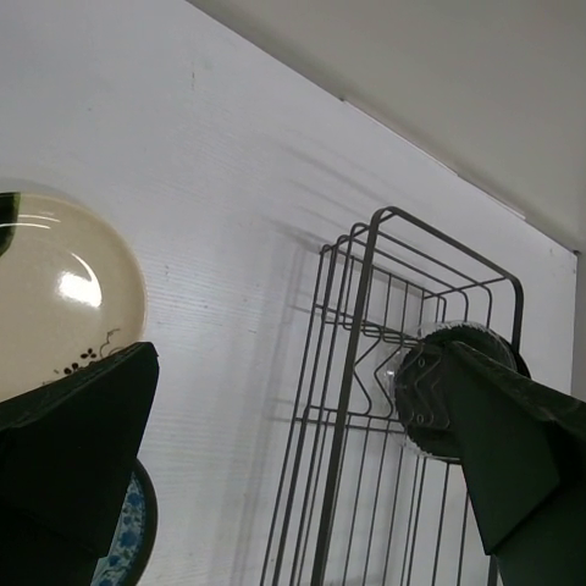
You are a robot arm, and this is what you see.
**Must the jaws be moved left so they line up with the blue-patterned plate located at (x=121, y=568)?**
yes

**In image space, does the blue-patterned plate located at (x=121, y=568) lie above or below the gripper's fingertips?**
below

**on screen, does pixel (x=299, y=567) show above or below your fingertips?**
below

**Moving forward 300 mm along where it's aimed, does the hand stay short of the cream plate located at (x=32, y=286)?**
no

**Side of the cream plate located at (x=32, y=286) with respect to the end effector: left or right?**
left

